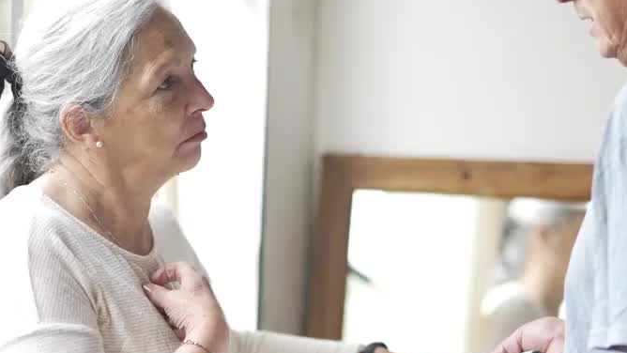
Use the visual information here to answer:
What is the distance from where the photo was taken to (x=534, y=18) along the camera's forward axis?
133 inches

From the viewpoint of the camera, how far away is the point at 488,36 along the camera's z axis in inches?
135

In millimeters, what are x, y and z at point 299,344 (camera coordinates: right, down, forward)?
(-25, 311, 2110)

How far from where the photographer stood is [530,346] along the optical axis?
6.22 feet

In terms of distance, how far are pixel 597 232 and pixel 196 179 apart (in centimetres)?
179

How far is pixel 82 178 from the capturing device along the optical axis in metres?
1.77

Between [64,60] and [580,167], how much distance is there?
192 centimetres

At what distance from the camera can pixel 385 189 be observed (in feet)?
11.4

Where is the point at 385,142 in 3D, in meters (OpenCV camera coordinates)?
(0.22, -0.11, 3.53)

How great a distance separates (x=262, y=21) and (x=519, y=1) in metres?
0.79

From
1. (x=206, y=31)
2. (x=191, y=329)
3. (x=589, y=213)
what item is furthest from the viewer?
(x=206, y=31)

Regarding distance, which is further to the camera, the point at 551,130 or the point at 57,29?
the point at 551,130

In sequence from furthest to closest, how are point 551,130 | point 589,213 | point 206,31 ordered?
point 551,130, point 206,31, point 589,213

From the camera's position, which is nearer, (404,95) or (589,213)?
(589,213)

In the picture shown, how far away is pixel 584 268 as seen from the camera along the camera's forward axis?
1205 mm

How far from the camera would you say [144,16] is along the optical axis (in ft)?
5.82

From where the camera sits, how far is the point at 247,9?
2960 mm

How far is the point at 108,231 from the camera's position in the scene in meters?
1.77

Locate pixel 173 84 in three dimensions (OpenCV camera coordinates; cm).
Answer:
(-22, -14, 180)

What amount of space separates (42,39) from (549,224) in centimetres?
192

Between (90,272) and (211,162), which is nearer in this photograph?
(90,272)

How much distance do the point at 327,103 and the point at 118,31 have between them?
1865 mm

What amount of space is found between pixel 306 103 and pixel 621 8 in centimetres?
227
